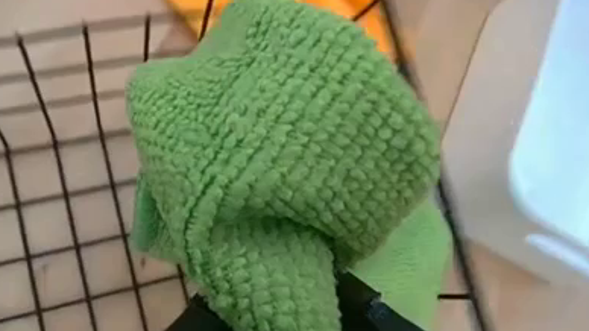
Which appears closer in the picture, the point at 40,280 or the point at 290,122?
the point at 290,122

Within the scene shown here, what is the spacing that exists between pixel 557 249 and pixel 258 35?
0.260 meters

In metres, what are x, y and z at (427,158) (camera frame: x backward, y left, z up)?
(-0.084, -0.021, 0.001)

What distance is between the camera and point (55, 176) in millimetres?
252

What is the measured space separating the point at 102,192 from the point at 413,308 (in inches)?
7.43

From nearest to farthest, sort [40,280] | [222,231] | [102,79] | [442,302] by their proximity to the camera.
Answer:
[222,231] < [40,280] < [102,79] < [442,302]

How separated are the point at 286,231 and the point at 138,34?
9.63 inches

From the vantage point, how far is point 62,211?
0.249 metres

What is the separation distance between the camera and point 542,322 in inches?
13.07

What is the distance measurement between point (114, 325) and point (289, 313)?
21.1 centimetres

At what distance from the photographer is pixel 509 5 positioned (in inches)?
13.77

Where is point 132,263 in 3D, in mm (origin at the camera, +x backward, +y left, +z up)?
(-254, 87, -53)

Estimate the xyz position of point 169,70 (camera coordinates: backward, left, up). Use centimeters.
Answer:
(-9.2, 2.4, 1.8)

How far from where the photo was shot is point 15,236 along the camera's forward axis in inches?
9.38

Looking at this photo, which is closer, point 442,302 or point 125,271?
point 125,271

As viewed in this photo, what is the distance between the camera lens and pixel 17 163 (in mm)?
247

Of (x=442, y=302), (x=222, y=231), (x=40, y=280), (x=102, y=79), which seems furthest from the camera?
(x=442, y=302)

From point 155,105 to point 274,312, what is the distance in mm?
43

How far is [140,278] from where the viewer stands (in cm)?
25.4

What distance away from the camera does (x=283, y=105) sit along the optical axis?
79 mm

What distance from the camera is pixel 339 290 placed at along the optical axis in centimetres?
7.9

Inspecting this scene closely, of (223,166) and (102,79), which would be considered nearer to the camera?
(223,166)

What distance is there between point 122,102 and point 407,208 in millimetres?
226
